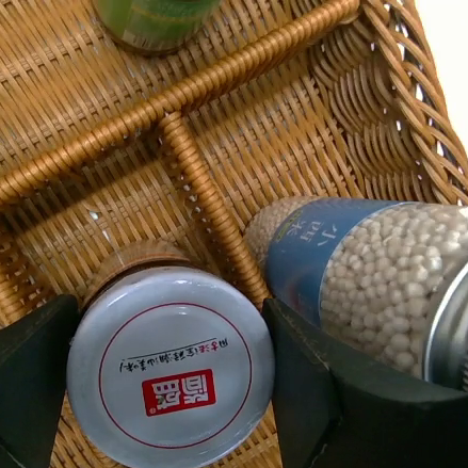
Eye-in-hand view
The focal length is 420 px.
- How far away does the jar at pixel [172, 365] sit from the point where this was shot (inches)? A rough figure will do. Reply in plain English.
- The z-distance from the camera to the jar at pixel [172, 365] is 5 inches.
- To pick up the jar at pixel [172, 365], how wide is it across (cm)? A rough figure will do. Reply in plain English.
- Side to side, the width of the jar at pixel [172, 365] is about 6 centimeters.
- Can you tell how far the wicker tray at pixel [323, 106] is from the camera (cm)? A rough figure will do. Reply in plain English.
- Relative to the camera, the wicker tray at pixel [323, 106] sits at a depth of 21 centimeters.
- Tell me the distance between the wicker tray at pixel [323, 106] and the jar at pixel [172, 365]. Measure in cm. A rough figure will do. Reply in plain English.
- Taking depth into account, the wicker tray at pixel [323, 106] and the jar at pixel [172, 365] are 16 centimeters apart.
